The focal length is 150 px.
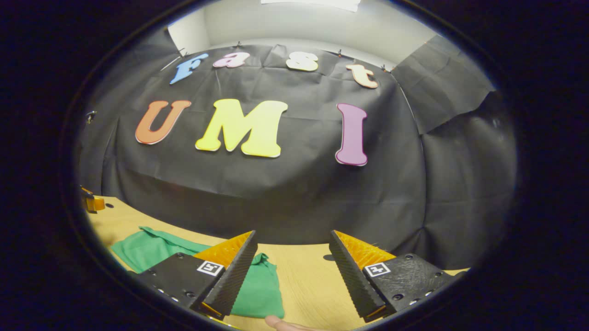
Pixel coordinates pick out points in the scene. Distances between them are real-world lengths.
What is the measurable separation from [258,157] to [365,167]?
0.414 meters

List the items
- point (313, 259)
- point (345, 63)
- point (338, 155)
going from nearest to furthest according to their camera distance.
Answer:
point (313, 259) < point (338, 155) < point (345, 63)

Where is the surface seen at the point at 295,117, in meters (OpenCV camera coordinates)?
(-0.003, -0.240, 0.565)

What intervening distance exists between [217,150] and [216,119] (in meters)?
0.169

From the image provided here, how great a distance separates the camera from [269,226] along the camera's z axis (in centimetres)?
47.5

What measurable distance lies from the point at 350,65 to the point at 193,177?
113.2 cm

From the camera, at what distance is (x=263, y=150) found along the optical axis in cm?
51.1

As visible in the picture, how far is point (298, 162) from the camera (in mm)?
512

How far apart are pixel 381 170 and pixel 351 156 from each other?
0.546 ft

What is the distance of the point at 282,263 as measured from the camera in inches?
12.67

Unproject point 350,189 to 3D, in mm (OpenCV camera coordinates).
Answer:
(210, 86, 532)

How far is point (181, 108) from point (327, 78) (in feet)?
2.608

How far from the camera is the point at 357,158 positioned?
0.536m

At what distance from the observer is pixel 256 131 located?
0.531 m

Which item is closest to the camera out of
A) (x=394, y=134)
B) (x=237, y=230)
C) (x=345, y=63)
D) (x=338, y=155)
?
(x=237, y=230)

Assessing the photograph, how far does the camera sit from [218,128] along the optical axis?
0.514 metres

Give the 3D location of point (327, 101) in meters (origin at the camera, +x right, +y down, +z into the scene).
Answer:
(0.149, -0.360, 0.607)

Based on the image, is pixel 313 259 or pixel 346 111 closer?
pixel 313 259

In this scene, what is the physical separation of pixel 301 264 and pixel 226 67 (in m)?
1.111

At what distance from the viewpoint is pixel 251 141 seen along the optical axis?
514 mm

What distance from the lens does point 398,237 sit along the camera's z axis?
48.1 cm

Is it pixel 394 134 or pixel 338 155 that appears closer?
pixel 338 155

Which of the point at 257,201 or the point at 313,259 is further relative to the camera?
the point at 257,201
